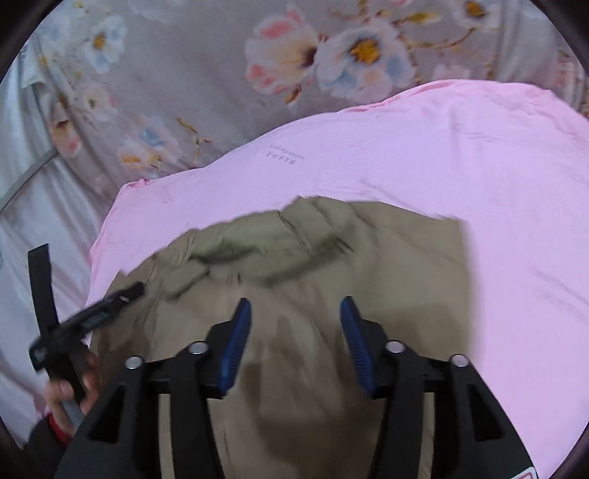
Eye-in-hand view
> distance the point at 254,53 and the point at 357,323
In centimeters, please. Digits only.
49.9
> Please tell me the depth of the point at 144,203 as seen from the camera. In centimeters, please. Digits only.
52.7
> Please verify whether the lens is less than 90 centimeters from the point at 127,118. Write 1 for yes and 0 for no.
1
